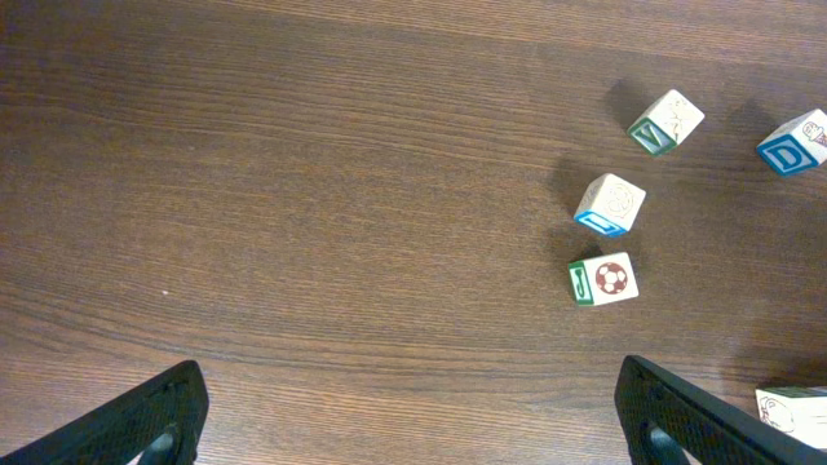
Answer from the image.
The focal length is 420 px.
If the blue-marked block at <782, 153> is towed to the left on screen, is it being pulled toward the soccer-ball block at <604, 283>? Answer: Yes.
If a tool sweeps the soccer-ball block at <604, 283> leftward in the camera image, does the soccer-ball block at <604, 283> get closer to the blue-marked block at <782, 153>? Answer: No.
